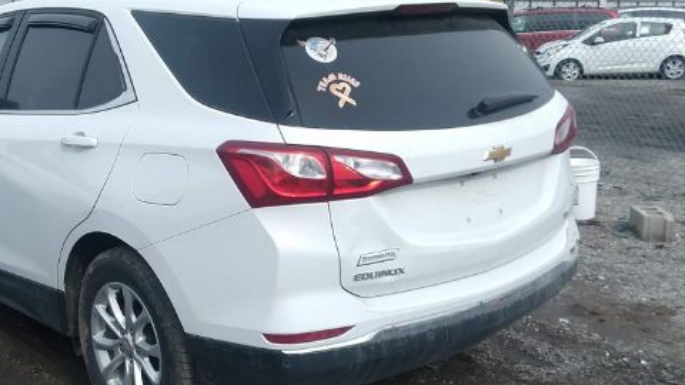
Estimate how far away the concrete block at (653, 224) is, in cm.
666.4
